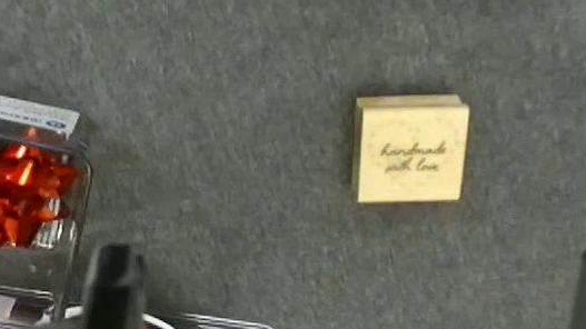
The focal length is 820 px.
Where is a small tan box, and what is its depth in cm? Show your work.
Pixel: (410, 151)
Endpoints: (354, 149), (467, 149)
Apparent size = 467 - 354 = 113 px
Physical size: about 5.6 cm
Distance from the camera = focal length * physical size / apparent size = 820 * 5.6 / 113 = 40.6 cm
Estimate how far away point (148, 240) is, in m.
0.45
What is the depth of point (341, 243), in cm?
44.9
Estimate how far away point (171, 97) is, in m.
0.41
